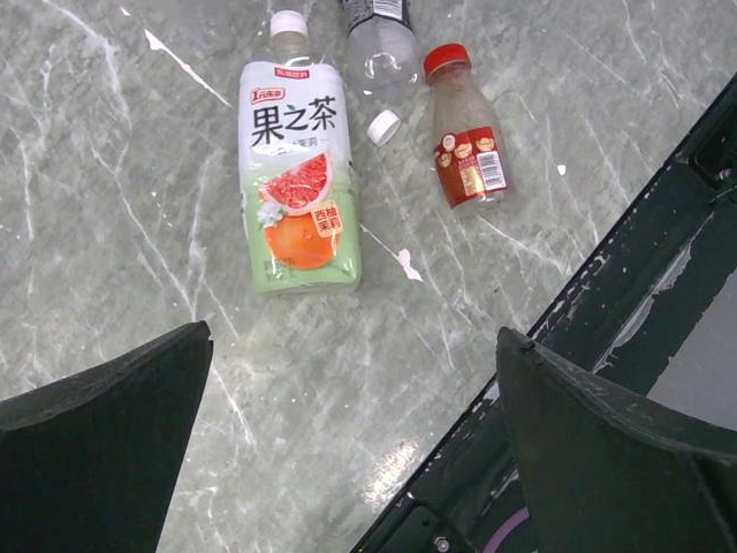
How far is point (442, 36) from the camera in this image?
1.543 ft

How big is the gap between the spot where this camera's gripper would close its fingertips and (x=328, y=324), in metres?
0.277

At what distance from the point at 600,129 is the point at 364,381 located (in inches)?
13.02

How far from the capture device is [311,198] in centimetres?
35.8

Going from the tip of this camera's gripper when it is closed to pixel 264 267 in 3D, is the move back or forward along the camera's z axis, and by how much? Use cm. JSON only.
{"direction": "forward", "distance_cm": 20.3}

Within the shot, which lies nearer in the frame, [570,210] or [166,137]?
[166,137]

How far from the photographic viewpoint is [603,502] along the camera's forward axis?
0.260 feet

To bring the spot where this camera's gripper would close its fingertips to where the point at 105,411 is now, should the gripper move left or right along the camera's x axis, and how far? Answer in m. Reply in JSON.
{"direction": "left", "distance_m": 0.044}

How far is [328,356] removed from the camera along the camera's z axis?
42.1 centimetres

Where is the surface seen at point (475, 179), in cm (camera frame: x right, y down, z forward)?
(8.6, -7.9, 40.4)

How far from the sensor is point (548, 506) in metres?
0.104

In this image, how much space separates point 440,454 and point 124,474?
0.359 metres

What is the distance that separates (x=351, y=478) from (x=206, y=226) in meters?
0.244

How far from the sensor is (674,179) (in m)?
0.482

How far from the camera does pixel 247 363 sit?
16.22 inches

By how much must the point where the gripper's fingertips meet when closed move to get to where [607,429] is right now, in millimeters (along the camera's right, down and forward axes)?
(43, 6, -71)

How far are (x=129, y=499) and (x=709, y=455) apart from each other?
103 millimetres

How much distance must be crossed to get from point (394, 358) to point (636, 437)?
0.360 meters

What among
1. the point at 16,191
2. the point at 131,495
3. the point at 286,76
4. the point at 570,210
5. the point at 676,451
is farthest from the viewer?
the point at 570,210

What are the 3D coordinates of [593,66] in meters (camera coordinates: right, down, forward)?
(0.222, -0.207, 0.487)

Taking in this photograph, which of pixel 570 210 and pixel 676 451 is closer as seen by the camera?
pixel 676 451

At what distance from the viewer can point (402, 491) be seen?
417 mm

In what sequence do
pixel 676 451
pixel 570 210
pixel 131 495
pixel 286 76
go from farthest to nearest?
pixel 570 210, pixel 286 76, pixel 131 495, pixel 676 451

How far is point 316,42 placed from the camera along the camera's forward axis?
45.4 centimetres

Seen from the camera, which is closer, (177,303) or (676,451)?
(676,451)

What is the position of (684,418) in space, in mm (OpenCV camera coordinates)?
(53, 24, 82)

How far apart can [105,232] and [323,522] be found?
299 mm
